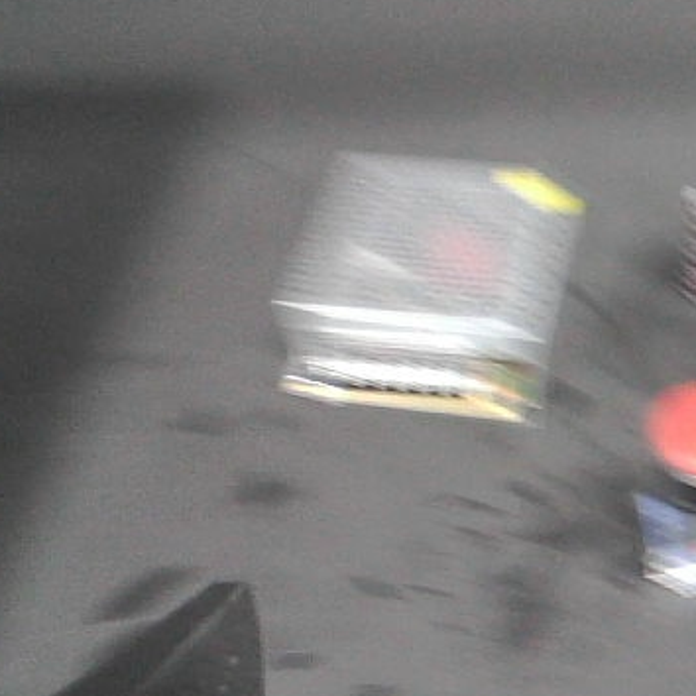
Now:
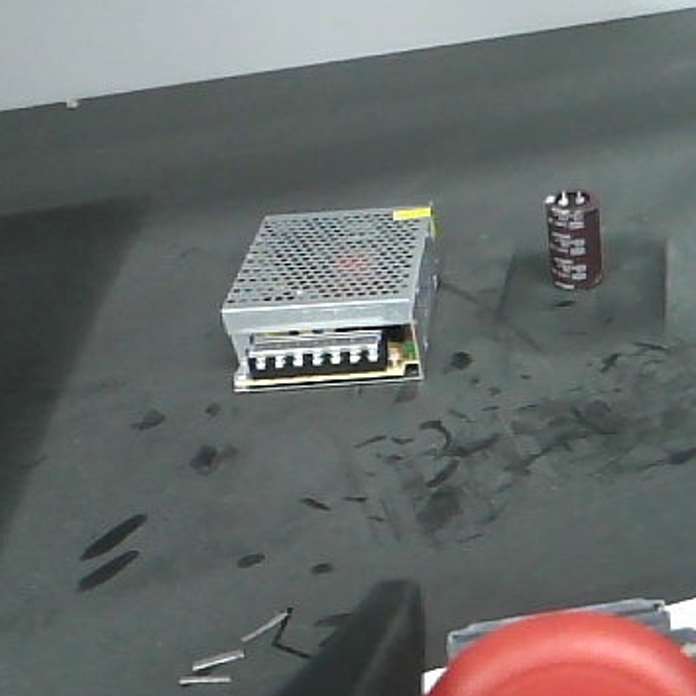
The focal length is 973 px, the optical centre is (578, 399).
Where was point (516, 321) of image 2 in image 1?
[639, 349]
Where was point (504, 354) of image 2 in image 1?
[622, 398]
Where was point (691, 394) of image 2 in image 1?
out of view
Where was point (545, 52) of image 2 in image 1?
out of view
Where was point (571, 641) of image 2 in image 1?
moved
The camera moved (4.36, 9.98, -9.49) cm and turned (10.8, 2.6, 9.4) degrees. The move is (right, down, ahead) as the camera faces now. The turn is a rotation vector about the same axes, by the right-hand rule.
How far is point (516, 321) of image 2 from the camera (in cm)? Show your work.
Same point in image 1: (639, 349)
Lens distortion: small
With the camera's turn undone = (639, 349) rotated by (-10.8, -2.6, -9.4) degrees = (601, 527)
Shift in y = 527 − 321 = 206 px
Pixels from centre = 527 − 399 = 128 px
Depth = (focal length × move down − pixels from centre × move ahead) / shift = (973 × 9.98 − 128 × (-9.49)) / 206 = (9710.54 − (-1214.72)) / 206 = 10925.26 / 206 = 53.0 cm
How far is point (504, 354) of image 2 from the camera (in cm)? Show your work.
Same point in image 1: (622, 398)
Lens distortion: small
With the camera's turn undone = (622, 398) rotated by (-10.8, -2.6, -9.4) degrees = (593, 579)
Shift in y = 579 − 354 = 225 px
Pixels from centre = 579 − 399 = 180 px
Depth = (focal length × move down − pixels from centre × move ahead) / shift = (973 × 9.98 − 180 × (-9.49)) / 225 = (9710.54 − (-1708.2)) / 225 = 11418.74 / 225 = 50.7 cm
